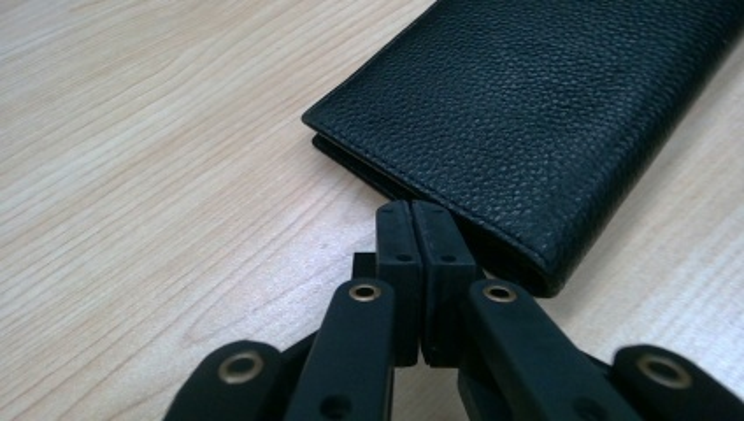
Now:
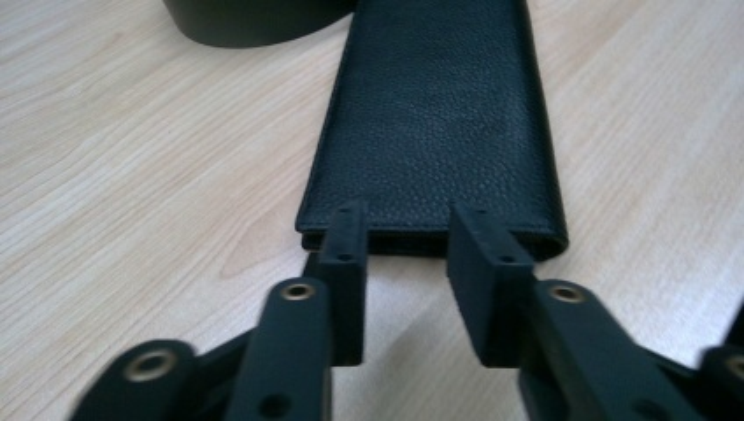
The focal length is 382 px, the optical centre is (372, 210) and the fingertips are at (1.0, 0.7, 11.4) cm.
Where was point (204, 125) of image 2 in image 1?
[318, 43]
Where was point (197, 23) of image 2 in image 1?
out of view
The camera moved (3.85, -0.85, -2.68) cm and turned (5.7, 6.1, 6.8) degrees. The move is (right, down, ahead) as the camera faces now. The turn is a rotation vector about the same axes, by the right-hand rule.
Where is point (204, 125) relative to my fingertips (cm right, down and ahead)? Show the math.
In image 1: (318, 43)
Lens distortion: small
Corrected for the turn = (318, 43) rotated by (-5.7, -6.1, -6.8) degrees = (261, 93)
Shift in x = 261 - 204 = 57 px
Pixels from centre = 261 - 372 = -111 px
Depth = (focal length * move right - pixels from centre * move ahead) / shift = (382 * 3.85 - (-111) * (-2.68)) / 57 = (1470.7 - 297.48) / 57 = 1173.22 / 57 = 20.6 cm
Right of the camera = (x - centre x) * depth / focal length = (204 - 372) * 20.6 / 382 = -9.1 cm
Down from the camera = (y - centre y) * depth / focal length = (125 - 210) * 20.6 / 382 = -4.6 cm
From the fingertips = (right, down, depth) - fingertips = (-9.1, -4.6, 20.6) - (1.0, 0.7, 11.4) = (-10.1, -5.3, 9.2) cm
Between the fingers? no
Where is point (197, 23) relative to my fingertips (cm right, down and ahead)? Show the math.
In image 1: out of view, so can't triangulate
Depth ≈ 23.3 cm
Right of the camera ≈ -10.8 cm
Down from the camera ≈ -11.5 cm
From the fingertips = (right, down, depth) - fingertips = (-10.8, -11.5, 23.3) - (1.0, 0.7, 11.4) = (-11.8, -12.2, 11.9) cm
Between the fingers? no
